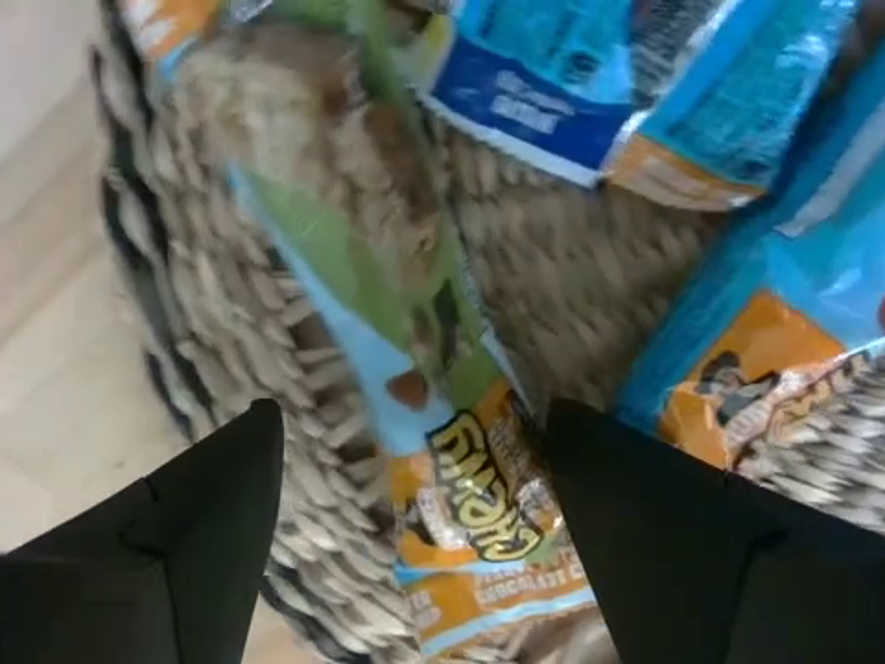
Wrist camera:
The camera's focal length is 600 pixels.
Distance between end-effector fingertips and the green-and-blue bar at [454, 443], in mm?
Close to 8 mm.
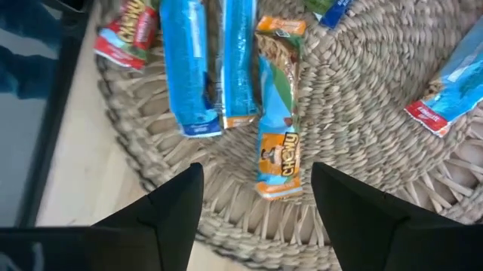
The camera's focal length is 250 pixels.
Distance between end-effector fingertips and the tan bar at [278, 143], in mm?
Close to 68 mm.
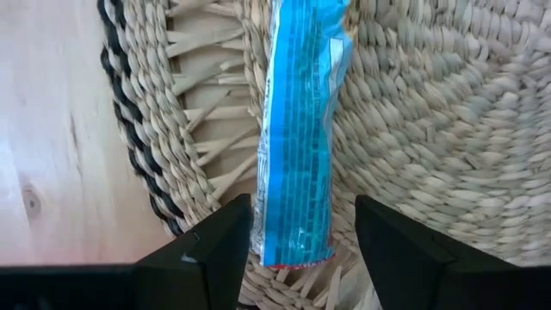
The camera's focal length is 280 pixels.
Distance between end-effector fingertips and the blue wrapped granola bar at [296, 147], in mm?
Close to 24 mm.
